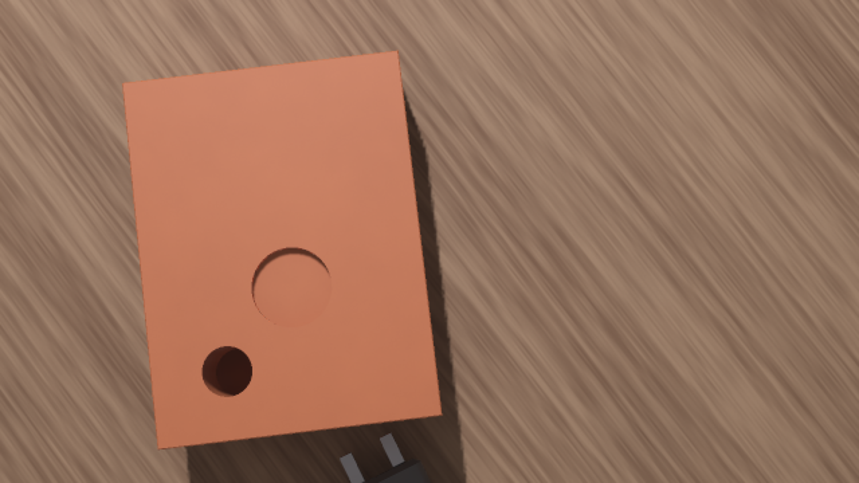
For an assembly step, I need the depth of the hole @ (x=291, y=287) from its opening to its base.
approximately 0.4 centimetres

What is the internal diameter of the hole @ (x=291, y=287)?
approximately 3.7 centimetres

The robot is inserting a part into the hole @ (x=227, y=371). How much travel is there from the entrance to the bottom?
approximately 4.0 centimetres

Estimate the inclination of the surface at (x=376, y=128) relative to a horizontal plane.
approximately 0°

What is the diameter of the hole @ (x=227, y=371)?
approximately 2.3 centimetres

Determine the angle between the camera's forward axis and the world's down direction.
approximately 6°

